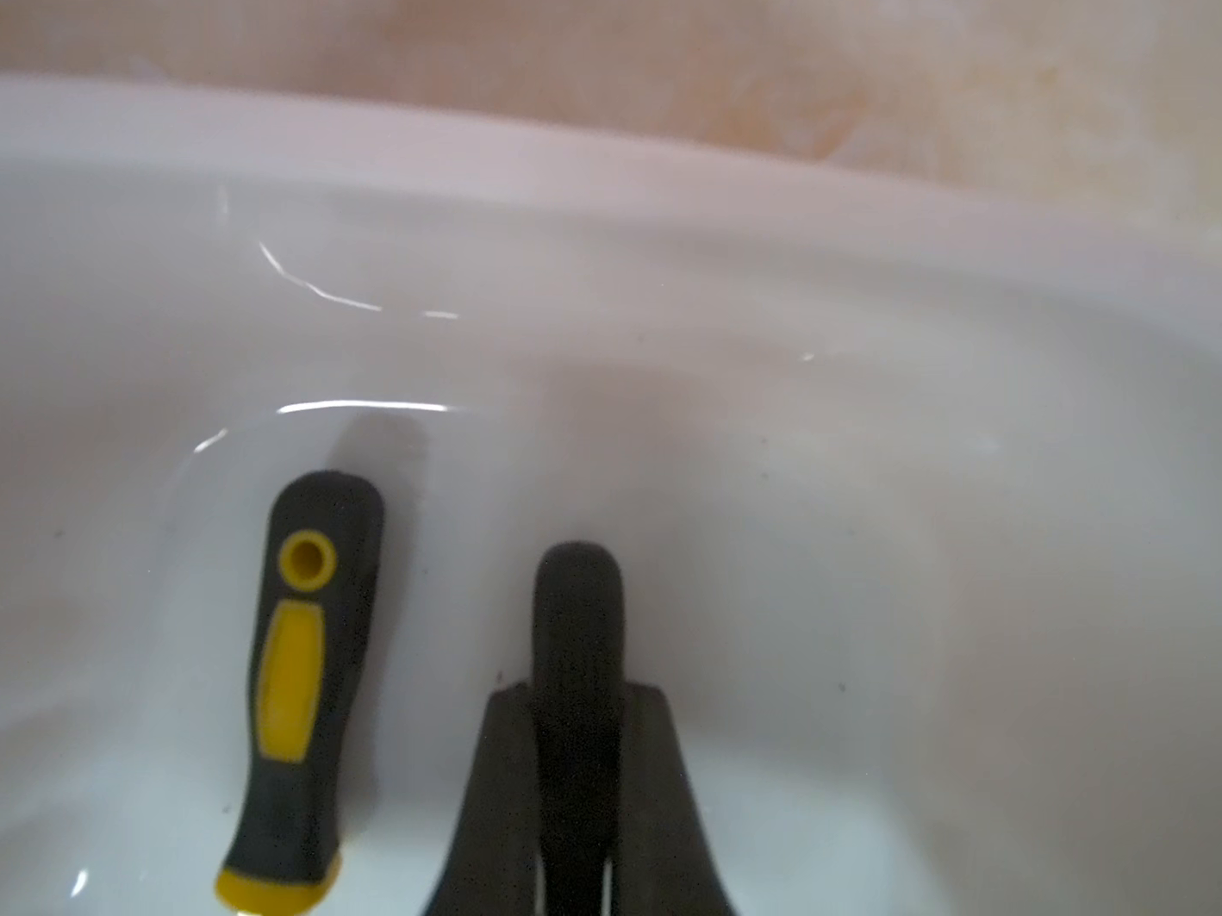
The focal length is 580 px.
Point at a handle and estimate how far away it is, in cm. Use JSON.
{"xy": [278, 870], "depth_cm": 8.5}
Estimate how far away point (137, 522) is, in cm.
9.9
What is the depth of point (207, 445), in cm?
10.0
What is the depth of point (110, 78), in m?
0.10
